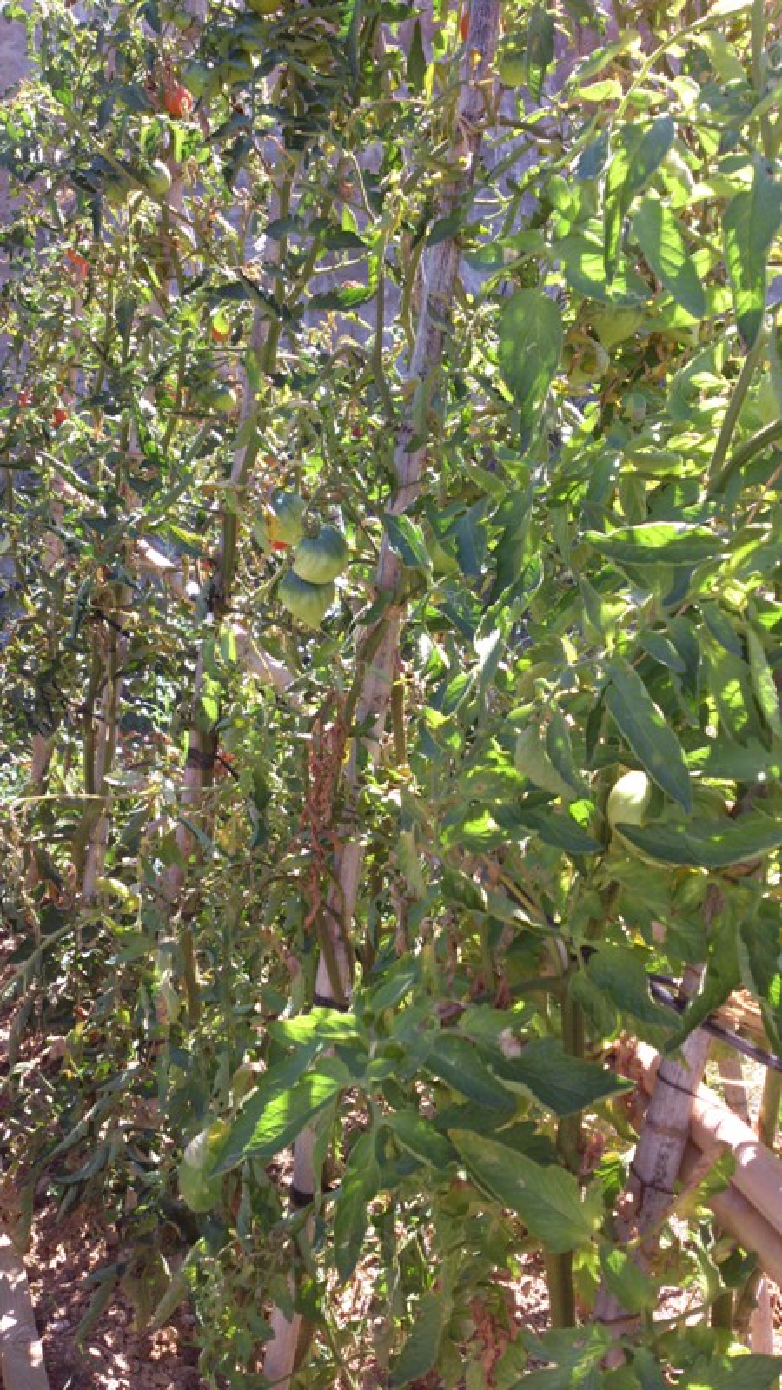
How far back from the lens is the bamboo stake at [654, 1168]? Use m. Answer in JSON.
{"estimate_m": 1.64}
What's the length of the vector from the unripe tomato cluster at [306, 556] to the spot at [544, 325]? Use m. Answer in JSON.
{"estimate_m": 0.61}
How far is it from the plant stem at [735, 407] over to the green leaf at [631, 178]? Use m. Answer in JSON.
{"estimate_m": 0.18}
